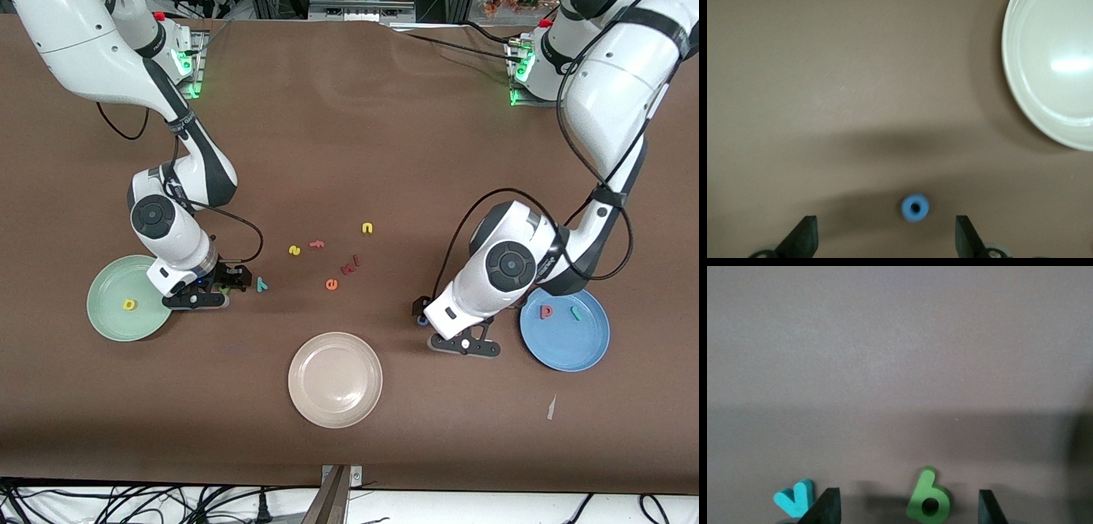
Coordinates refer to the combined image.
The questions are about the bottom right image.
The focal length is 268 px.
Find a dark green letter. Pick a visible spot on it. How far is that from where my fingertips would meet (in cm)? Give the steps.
Where the fingertips would meet: pixel (911, 498), depth ~ 16.4 cm
Dark green letter: pixel (929, 496), depth ~ 15.9 cm
Forward = object depth - fingertip depth = 15.9 - 16.4 = -0.5 cm
Right of the fingertips ~ 1.1 cm
Down from the fingertips ~ -0.3 cm
Distance = sqrt(forward**2 + right**2 + down**2) = sqrt((-0.5)**2 + 1.1**2 + (-0.3)**2) = 1.2 cm
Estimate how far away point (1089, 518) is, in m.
0.16
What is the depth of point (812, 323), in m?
0.17
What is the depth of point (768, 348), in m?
0.17
